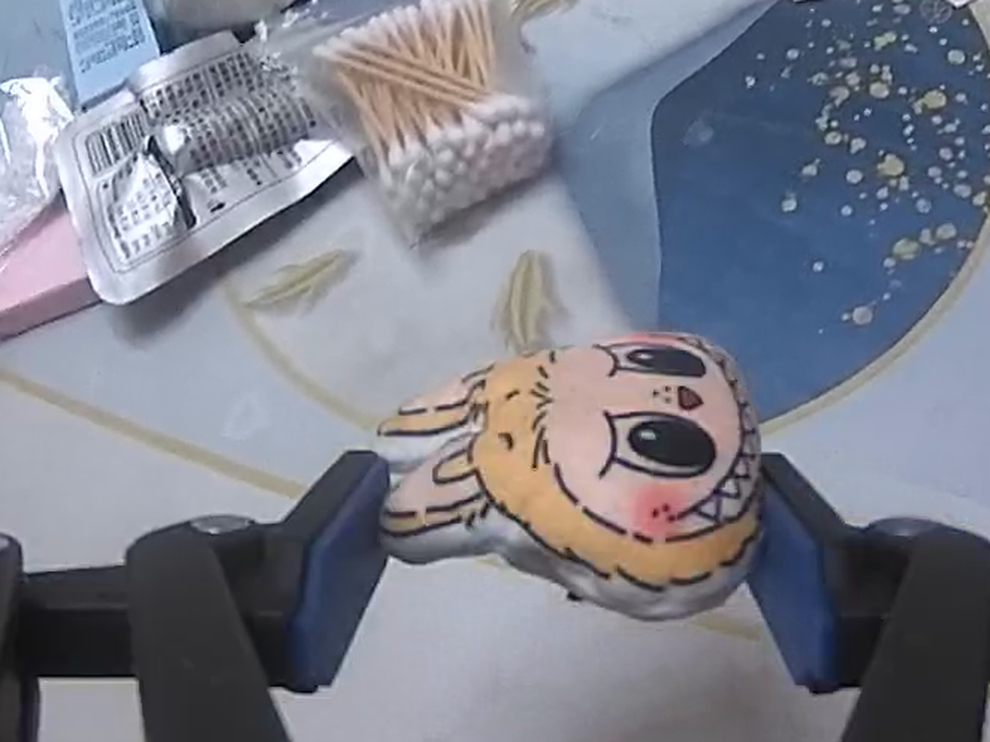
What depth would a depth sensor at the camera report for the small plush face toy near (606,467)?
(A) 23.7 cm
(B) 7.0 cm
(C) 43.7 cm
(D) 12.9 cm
(D) 12.9 cm
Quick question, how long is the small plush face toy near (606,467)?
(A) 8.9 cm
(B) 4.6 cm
(B) 4.6 cm
